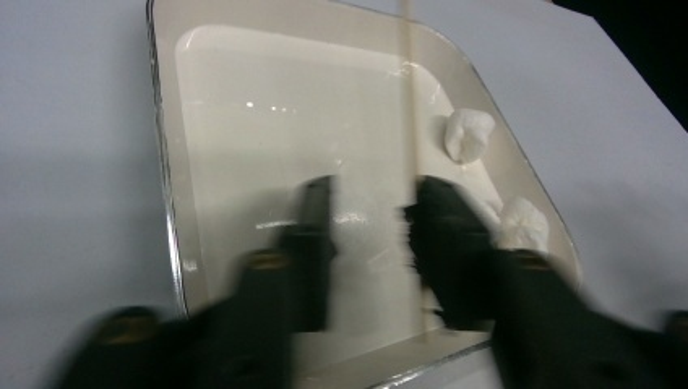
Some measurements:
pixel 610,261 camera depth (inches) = 7
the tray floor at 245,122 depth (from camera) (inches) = 5
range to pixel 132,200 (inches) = 4
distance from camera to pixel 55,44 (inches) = 4
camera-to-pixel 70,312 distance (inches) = 3
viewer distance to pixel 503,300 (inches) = 2
